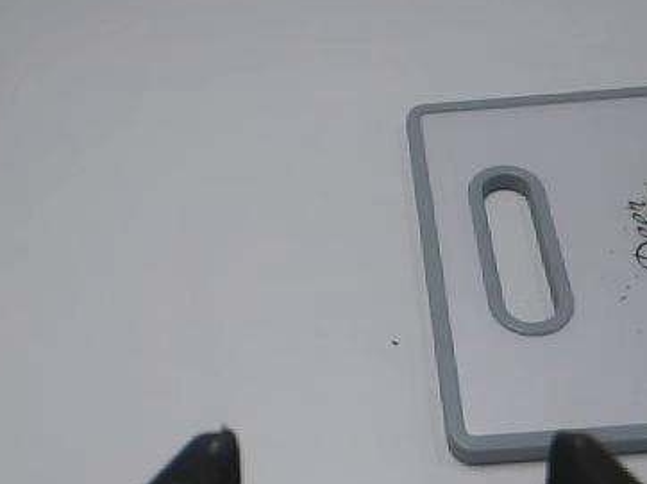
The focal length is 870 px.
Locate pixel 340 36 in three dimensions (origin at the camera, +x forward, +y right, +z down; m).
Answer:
(0.583, 0.011, -0.135)

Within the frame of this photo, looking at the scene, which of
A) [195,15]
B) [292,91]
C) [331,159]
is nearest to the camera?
[331,159]

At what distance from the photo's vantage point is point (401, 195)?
18.93 inches

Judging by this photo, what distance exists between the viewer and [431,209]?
46.7cm

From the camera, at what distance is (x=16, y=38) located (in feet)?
2.04

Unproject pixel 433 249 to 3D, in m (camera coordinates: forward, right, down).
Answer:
(0.449, 0.057, 0.004)

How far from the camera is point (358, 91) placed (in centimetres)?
54.3

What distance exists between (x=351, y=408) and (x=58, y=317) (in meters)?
0.16

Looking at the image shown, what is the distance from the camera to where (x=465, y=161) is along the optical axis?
48.7 centimetres

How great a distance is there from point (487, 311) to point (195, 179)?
189 mm

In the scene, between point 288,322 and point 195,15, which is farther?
point 195,15

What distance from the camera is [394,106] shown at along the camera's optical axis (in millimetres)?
530

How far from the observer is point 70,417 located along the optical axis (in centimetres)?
41.0

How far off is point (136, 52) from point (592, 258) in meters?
0.33

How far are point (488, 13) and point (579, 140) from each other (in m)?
0.14

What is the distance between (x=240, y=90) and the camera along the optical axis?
0.56 m

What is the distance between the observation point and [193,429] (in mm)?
398

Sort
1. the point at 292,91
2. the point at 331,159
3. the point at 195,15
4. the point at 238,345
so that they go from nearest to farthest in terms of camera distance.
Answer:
the point at 238,345
the point at 331,159
the point at 292,91
the point at 195,15

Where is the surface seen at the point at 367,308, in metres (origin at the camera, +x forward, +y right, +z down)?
(0.432, 0.022, 0.033)

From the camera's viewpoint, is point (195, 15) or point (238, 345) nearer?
point (238, 345)

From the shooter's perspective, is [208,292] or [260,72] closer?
[208,292]

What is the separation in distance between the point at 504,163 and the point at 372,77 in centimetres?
11.4

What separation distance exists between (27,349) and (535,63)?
1.105 ft
